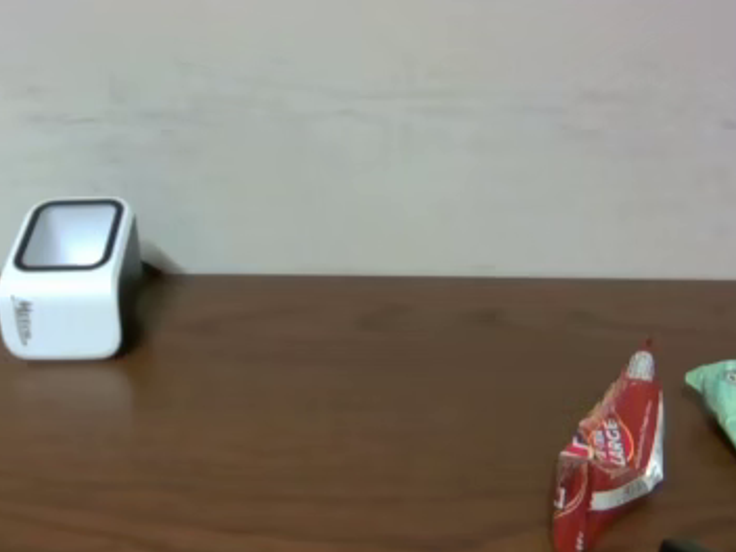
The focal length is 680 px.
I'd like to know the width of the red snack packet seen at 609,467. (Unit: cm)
roughly 5 centimeters
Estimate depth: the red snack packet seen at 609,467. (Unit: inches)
13 inches, roughly.
